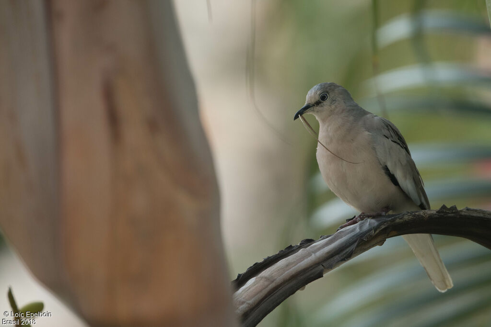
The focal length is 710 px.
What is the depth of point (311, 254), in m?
0.33
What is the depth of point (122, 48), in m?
0.26
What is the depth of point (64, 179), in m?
0.26
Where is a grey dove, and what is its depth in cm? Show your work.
Position in the image: (370, 166)
Endpoints: (315, 85), (451, 286)
Size in pixels = sqrt((451 - 315)^2 + (286 - 85)^2) = 243 px
True size: about 16.7 cm
Distance = focal length * true size / size in pixels = 710 * 16.7 / 243 = 48.8 cm
